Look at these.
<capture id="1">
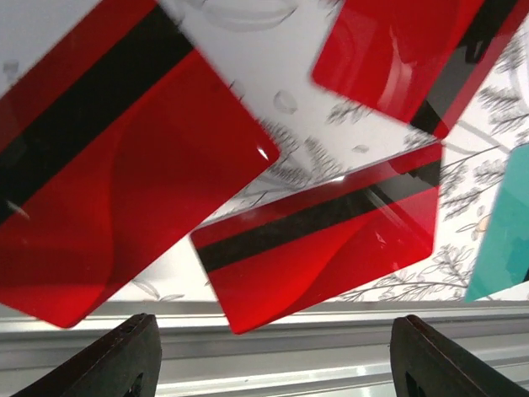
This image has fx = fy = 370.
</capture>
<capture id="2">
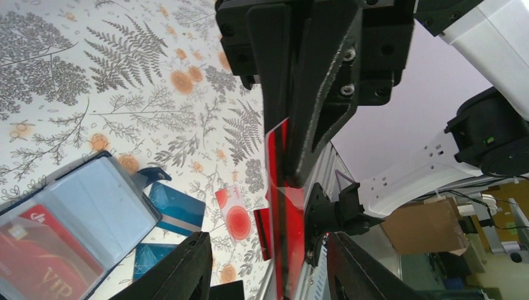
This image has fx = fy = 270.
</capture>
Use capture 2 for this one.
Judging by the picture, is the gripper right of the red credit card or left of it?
right
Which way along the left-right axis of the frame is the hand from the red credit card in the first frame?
right
